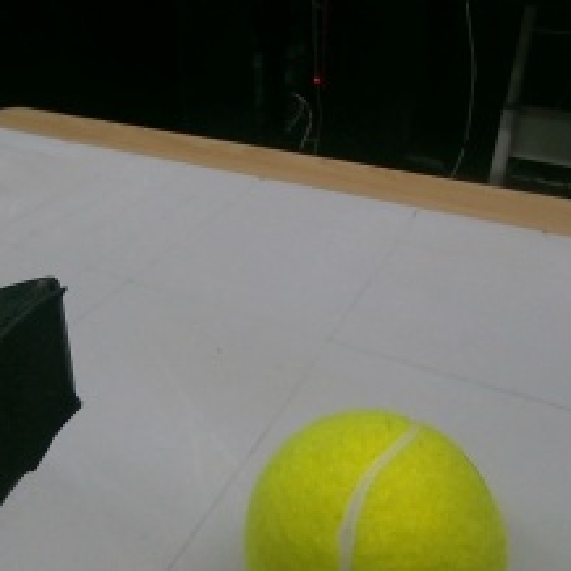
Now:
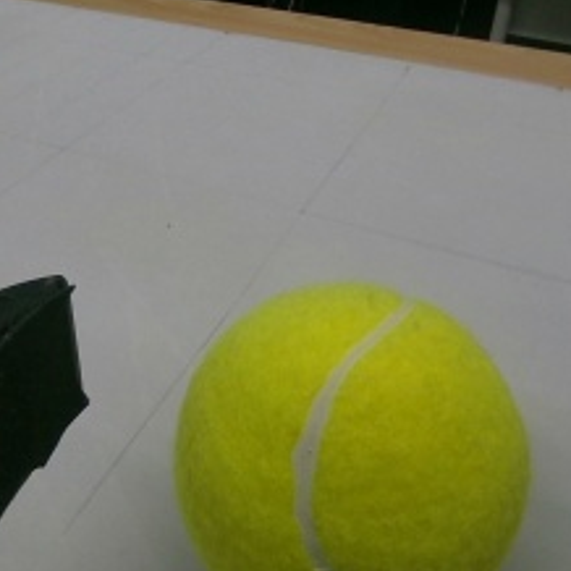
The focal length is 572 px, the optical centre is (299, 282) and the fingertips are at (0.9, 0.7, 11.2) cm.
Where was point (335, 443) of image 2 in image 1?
[366, 524]
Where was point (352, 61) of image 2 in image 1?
[368, 207]
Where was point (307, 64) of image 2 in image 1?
[330, 209]
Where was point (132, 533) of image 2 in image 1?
out of view
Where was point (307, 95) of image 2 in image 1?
[331, 237]
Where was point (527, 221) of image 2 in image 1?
[518, 351]
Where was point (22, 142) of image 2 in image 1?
[95, 274]
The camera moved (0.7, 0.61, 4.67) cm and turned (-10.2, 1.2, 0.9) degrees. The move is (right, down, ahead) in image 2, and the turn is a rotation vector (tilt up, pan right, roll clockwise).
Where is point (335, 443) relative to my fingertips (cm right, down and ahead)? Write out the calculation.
In image 1: (366, 524)
Lens distortion: small
Without the rotation = (366, 524) rotated by (10.2, -1.2, -0.9) degrees = (353, 410)
Disparity in y = 410 - 443 = -33 px
Pixels from centre = 410 - 282 = 128 px
Depth = (focal length × move down - pixels from centre × move ahead) / disparity = (572 × 0.61 - 128 × 4.67) / (-33) = (348.92 - 597.76) / (-33) = -248.84 / (-33) = 7.5 cm
Right of the camera = (x - centre x) × depth / focal length = (335 - 299) × 7.5 / 572 = 0.5 cm
Down from the camera = (y - centre y) × depth / focal length = (443 - 282) × 7.5 / 572 = 2.1 cm
From the fingertips = (right, down, depth) - fingertips = (0.5, 2.1, 7.5) - (0.9, 0.7, 11.2) = (-0.4, 1.4, -3.7) cm
If I closed now, would that point be between the fingertips? maybe
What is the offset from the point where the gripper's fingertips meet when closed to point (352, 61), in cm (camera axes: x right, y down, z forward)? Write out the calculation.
In image 1: (368, 207)
Lens distortion: small
Without the rotation = (368, 207) rotated by (10.2, -1.2, -0.9) degrees = (356, 99)
Disparity in y = 99 - 61 = 38 px
Pixels from centre = 99 - 282 = -183 px
Depth = (focal length × move down - pixels from centre × move ahead) / disparity = (572 × 0.61 - (-183) × 4.67) / 38 = (348.92 - (-854.61)) / 38 = 1203.53 / 38 = 31.7 cm
Right of the camera = (x - centre x) × depth / focal length = (352 - 299) × 31.7 / 572 = 2.9 cm
Down from the camera = (y - centre y) × depth / focal length = (61 - 282) × 31.7 / 572 = -12.2 cm
From the fingertips = (right, down, depth) - fingertips = (2.9, -12.2, 31.7) - (0.9, 0.7, 11.2) = (2.0, -12.9, 20.5) cm
If I closed now, would that point be between the fingertips? no
